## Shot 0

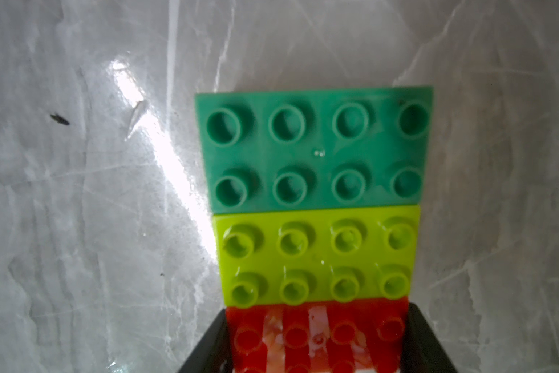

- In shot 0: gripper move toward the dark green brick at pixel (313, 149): right: 0.1 inches, up: 2.6 inches, back: 0.0 inches
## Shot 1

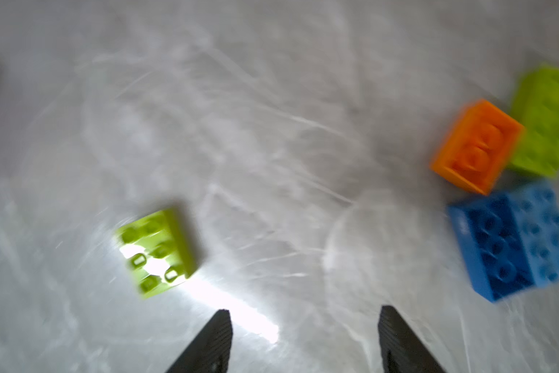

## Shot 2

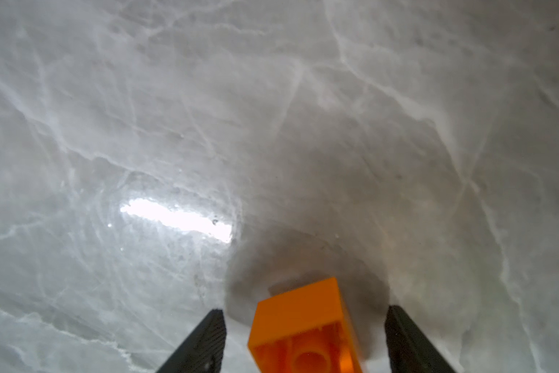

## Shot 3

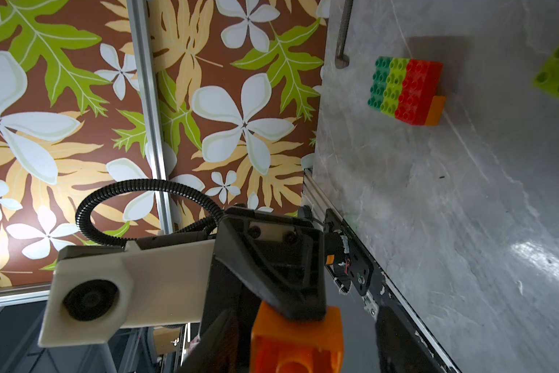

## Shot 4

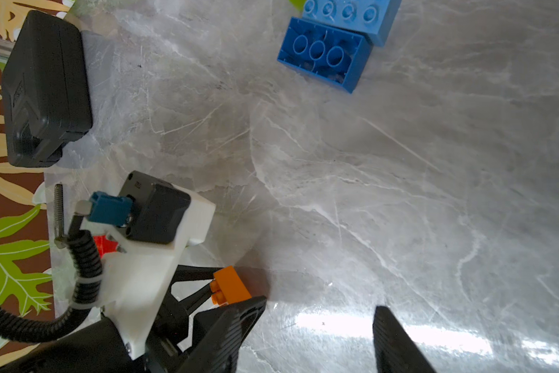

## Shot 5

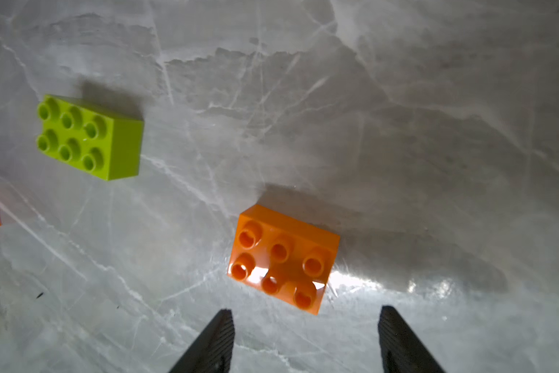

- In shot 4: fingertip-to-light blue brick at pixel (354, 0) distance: 7.3 inches
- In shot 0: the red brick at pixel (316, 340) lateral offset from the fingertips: right: 0.2 inches
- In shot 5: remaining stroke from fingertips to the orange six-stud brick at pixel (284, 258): 0.9 inches
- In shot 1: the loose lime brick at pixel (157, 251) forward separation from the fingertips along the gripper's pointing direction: 2.4 inches
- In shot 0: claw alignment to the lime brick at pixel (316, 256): right: 0.2 inches, up: 1.5 inches
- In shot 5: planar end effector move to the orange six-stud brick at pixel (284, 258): left: 0.3 inches, up: 0.4 inches
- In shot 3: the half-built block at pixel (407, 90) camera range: 11.3 inches
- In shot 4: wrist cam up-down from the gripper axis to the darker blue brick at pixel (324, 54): up: 3.4 inches
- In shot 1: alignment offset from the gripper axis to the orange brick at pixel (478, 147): right: 4.6 inches, up: 1.4 inches
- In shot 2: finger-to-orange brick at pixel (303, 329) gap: 0.7 inches
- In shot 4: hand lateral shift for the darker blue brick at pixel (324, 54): right: 0.6 inches
